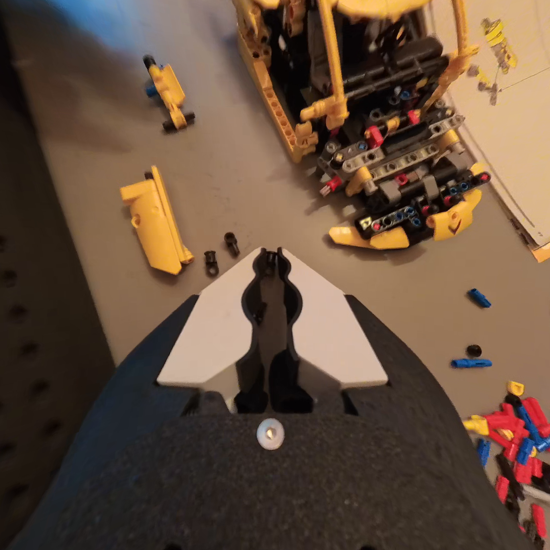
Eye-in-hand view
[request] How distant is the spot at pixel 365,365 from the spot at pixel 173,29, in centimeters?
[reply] Straight line: 26.6 centimetres.
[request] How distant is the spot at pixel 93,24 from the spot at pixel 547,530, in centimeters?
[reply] Straight line: 46.4 centimetres.
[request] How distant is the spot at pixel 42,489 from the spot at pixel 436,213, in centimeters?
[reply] Straight line: 26.0 centimetres.
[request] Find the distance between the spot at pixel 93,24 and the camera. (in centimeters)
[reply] 17.6 centimetres.
